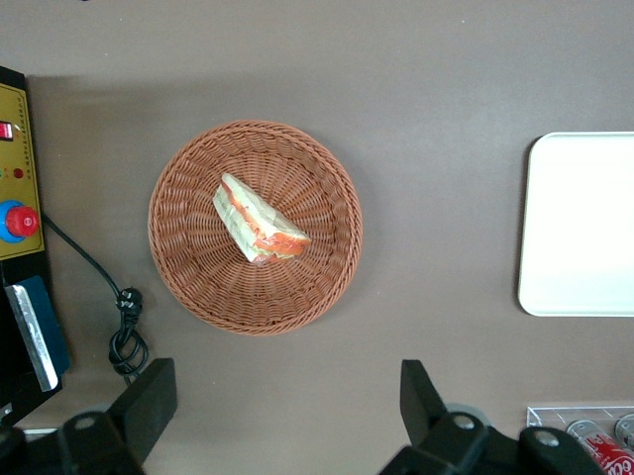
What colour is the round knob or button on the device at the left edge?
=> It is red with a blue ring around it.
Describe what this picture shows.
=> A view from above of a grey surface with a sandwich in a round wicker basket, a white tray on the right, a black and yellow device with a coiled cable on the left, soda cans at the lower right, and dark gripper parts along the bottom edge.
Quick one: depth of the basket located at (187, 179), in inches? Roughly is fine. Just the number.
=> 21
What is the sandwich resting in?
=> The sandwich is in a round woven basket.
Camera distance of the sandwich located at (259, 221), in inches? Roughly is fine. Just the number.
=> 18
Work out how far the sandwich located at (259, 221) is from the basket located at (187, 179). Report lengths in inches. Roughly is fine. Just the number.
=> 6
